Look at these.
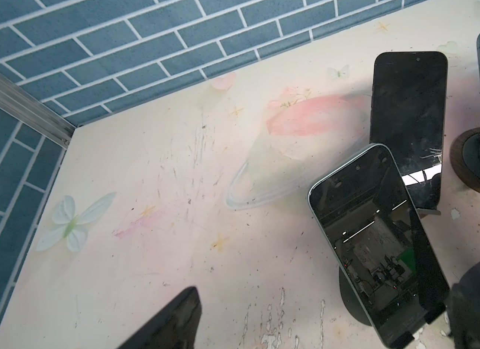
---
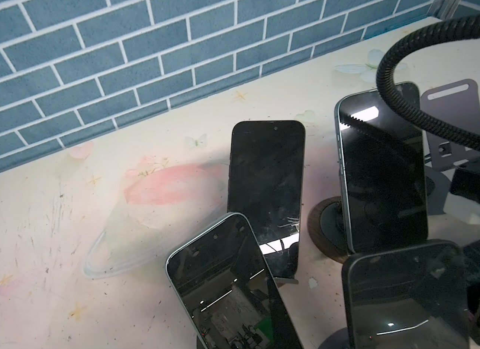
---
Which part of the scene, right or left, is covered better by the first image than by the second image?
left

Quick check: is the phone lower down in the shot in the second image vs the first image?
yes

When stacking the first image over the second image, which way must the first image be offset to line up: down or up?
down

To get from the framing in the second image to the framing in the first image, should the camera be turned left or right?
left

